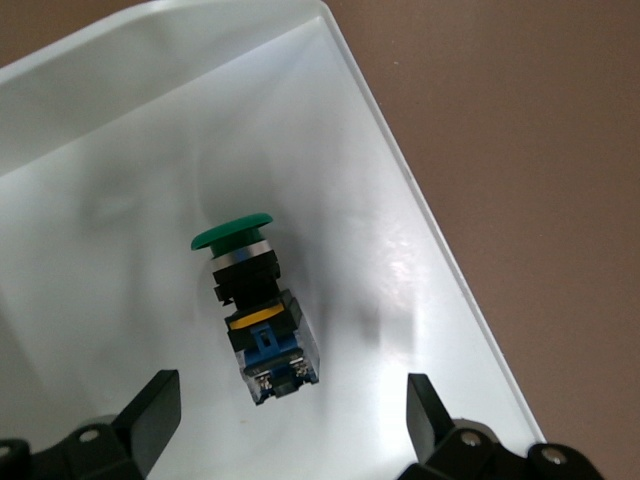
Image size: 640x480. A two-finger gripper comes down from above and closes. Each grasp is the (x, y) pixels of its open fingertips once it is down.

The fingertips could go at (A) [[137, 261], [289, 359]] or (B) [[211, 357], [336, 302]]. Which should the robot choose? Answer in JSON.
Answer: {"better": "B", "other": "finger_hits_object"}

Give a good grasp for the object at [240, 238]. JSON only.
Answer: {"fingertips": [[213, 320], [313, 282]]}

